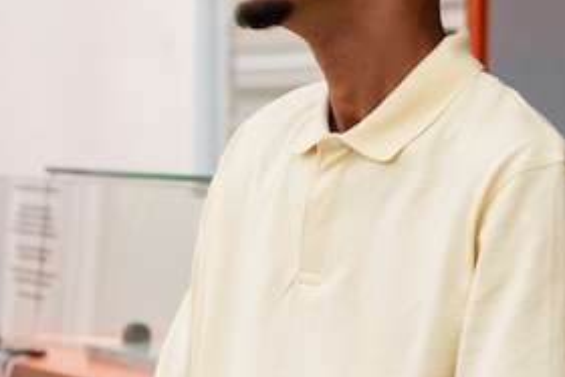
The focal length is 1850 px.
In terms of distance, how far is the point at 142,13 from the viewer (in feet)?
16.4

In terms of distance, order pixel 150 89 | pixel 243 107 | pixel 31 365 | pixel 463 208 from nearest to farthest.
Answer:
pixel 463 208 → pixel 31 365 → pixel 150 89 → pixel 243 107

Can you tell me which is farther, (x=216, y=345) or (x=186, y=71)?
(x=186, y=71)

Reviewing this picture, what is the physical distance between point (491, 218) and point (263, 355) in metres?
0.35

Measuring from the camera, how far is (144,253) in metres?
4.06

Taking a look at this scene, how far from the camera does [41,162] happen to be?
15.8ft

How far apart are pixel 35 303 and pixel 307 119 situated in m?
2.02

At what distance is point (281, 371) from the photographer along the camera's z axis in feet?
7.33

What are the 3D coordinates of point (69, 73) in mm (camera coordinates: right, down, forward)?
(-562, -303, 4868)

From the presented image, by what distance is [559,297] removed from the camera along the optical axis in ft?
6.78

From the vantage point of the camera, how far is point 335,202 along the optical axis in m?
2.30

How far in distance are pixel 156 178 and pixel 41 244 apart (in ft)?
1.51

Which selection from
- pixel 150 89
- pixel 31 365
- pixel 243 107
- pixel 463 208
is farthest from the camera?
pixel 243 107

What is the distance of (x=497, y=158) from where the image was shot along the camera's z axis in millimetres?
2141

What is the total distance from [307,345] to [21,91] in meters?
2.70

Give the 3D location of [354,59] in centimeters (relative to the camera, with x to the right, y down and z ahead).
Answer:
(9, -17, 238)

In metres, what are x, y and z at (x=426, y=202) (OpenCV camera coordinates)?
(0.17, 0.02, 2.21)

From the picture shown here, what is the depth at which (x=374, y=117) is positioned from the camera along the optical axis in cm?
228

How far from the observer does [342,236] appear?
7.44 ft

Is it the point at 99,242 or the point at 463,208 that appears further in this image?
the point at 99,242

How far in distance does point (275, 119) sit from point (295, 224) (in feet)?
0.71

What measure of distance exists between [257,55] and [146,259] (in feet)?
8.26

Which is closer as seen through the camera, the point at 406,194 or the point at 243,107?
the point at 406,194
